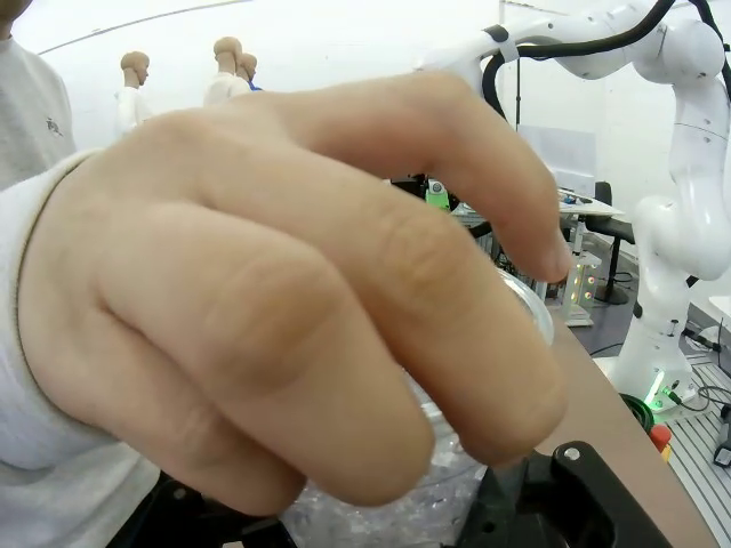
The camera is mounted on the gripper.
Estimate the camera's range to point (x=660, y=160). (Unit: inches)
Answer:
103.5
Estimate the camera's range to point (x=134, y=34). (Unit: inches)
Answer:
122.0
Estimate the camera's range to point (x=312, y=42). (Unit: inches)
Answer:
124.2
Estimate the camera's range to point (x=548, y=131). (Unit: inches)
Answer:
81.8
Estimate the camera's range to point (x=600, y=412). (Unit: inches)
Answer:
20.1
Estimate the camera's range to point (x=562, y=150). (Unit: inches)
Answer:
80.3
